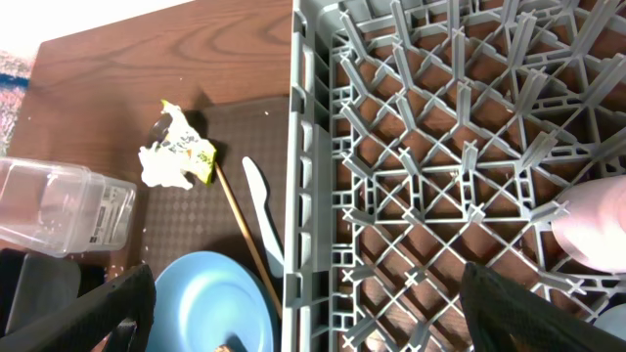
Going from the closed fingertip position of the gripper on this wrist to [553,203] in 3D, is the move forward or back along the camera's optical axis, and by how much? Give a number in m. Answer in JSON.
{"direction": "forward", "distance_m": 0.134}

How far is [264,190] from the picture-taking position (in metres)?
0.426

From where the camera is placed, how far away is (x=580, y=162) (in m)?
0.289

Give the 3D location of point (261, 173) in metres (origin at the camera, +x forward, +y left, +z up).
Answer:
(0.438, 0.067, 0.001)

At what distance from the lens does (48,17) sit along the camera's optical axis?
720 mm

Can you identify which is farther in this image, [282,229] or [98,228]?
[98,228]

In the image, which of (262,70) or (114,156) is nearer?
(262,70)

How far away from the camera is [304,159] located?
34.0cm

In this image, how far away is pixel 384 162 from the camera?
366mm

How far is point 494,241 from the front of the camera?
12.10 inches

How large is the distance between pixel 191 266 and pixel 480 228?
346 mm

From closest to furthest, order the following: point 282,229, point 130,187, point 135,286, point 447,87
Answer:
point 135,286, point 447,87, point 282,229, point 130,187

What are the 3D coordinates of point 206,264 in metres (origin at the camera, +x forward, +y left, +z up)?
(0.408, 0.133, -0.116)

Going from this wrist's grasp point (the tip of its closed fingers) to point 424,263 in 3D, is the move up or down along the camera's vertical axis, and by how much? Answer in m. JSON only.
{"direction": "down", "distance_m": 0.058}

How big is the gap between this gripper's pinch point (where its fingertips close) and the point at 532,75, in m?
0.267

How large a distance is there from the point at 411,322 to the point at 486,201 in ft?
0.472

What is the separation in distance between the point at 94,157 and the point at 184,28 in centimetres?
30.5

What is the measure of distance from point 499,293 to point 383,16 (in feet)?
1.330

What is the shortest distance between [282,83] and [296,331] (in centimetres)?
32.6

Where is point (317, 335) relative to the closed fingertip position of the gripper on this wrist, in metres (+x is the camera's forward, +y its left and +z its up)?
(0.229, -0.008, -0.131)

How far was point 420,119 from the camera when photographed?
1.179 feet

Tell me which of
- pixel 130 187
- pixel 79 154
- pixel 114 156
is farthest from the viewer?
pixel 79 154

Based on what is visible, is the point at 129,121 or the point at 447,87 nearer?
the point at 447,87

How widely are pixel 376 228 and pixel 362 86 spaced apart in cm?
16.4

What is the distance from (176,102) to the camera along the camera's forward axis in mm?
550

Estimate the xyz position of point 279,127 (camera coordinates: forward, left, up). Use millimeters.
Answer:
(444, 43, 65)

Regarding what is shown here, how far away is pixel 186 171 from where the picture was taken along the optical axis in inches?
19.33
